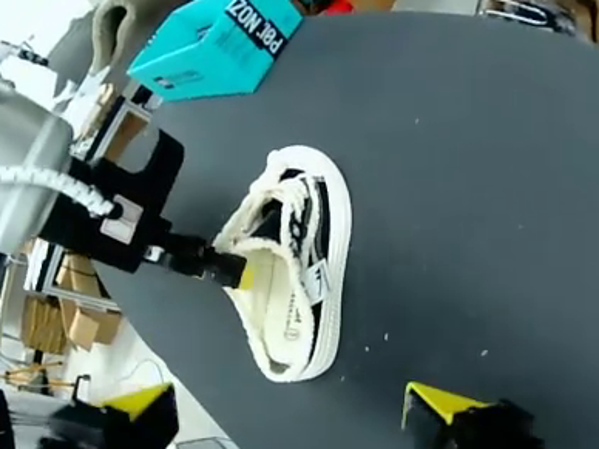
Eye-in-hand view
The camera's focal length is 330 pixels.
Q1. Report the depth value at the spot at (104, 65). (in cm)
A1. That's 179.9 centimetres.

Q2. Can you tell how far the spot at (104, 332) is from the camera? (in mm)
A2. Around 1745 millimetres.

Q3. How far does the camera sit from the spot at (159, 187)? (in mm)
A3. Somewhere near 222 millimetres.

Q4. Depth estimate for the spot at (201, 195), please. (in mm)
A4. That's 522 millimetres.

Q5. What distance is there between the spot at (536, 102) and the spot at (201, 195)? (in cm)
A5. Roughly 50.8 centimetres in a straight line.

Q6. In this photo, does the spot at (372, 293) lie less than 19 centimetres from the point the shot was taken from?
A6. No.

